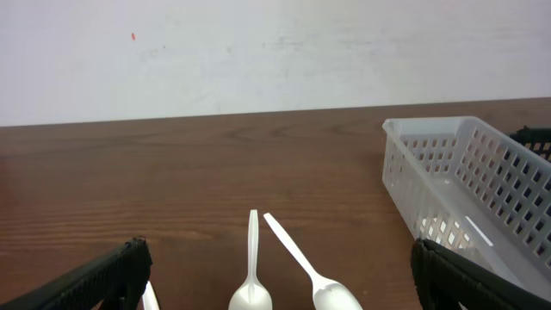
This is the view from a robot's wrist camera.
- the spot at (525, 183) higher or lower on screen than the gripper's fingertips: higher
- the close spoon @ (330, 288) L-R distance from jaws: 5cm right
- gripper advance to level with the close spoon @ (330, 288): 11cm
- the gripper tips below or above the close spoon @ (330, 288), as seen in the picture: above
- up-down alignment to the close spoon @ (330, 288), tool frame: 15cm down
